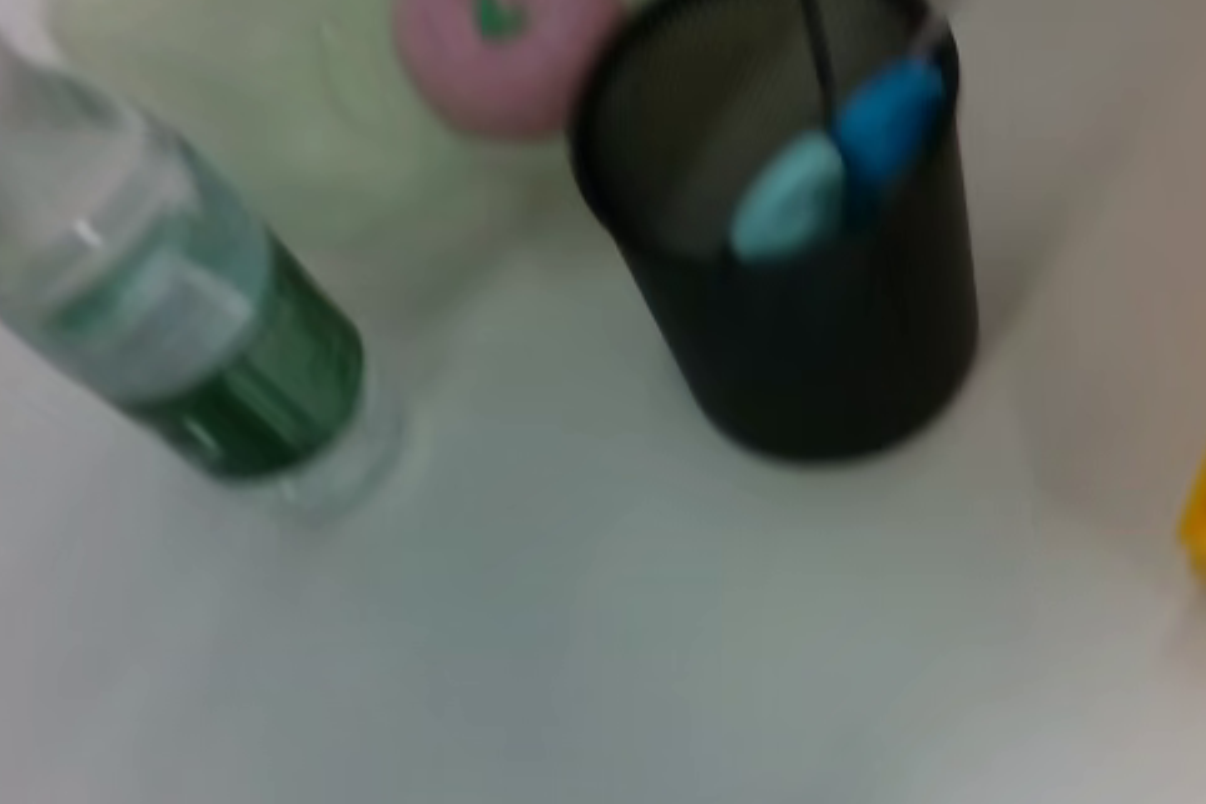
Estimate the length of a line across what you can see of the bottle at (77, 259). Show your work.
Physical size: about 5.5 cm
Edges: (13, 327), (185, 146)
Size in the image = sqrt((185 - 13)^2 + (327 - 146)^2) = 250 px
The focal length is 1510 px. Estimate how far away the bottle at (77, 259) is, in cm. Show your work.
Distance = focal length * physical size / size in the image = 1510 * 5.5 / 250 = 33.2 cm
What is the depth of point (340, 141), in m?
0.46
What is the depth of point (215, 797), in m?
0.40
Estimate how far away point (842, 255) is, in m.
0.31
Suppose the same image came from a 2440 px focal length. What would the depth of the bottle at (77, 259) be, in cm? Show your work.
Distance = focal length * physical size / size in the image = 2440 * 5.5 / 250 = 53.7 cm
